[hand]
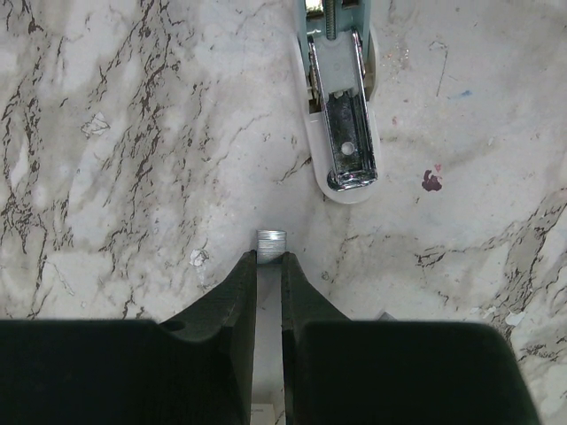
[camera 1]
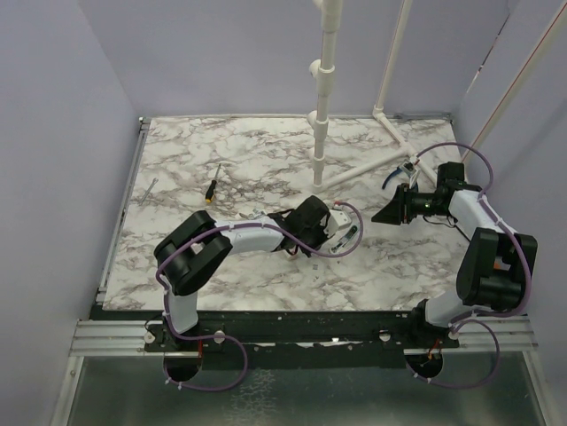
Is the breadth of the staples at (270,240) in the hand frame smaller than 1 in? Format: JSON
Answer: {"value": true}
